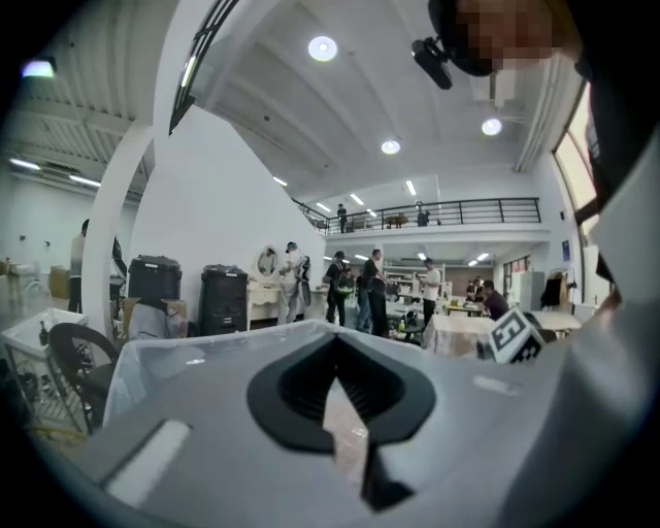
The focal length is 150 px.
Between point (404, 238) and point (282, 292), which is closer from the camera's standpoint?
point (282, 292)

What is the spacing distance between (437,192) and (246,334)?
29.570ft

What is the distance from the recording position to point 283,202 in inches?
129.39

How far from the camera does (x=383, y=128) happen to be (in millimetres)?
4350

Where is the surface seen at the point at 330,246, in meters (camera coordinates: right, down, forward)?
(-0.061, -0.510, 7.063)

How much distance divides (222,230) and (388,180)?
7.011 metres

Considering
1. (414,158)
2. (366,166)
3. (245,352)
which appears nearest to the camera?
(245,352)

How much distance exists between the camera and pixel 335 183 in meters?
7.549

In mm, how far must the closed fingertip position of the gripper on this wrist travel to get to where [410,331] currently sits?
1715

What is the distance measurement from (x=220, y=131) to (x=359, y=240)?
5.251 meters

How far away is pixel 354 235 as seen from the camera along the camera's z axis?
5974 millimetres

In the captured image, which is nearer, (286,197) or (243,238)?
(243,238)

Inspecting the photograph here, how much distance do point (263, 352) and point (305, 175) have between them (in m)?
8.218

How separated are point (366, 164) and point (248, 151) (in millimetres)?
5235

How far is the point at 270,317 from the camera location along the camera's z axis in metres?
2.811

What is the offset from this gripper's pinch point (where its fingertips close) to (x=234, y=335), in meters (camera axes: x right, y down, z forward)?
(-0.273, 0.159, 0.248)

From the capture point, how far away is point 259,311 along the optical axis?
255.1 cm

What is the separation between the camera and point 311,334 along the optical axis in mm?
591

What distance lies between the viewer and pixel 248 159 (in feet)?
8.114

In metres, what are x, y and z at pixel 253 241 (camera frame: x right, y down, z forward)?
(-1.460, -0.302, 2.698)

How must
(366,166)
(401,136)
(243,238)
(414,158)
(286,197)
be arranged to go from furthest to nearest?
(366,166) → (414,158) → (401,136) → (286,197) → (243,238)

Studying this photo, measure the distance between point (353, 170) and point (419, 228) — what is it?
426.8 cm

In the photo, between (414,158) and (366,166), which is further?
(366,166)

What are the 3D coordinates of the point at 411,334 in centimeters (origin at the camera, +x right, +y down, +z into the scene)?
(93.2, 89.3, 158.5)

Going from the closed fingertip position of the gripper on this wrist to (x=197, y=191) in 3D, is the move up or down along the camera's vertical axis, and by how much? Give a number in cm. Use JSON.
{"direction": "up", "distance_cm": 107.4}

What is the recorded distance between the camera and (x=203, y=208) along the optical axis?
1.935 meters

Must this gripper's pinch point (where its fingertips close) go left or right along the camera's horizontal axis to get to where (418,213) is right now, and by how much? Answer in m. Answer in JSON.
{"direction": "right", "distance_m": 3.229}
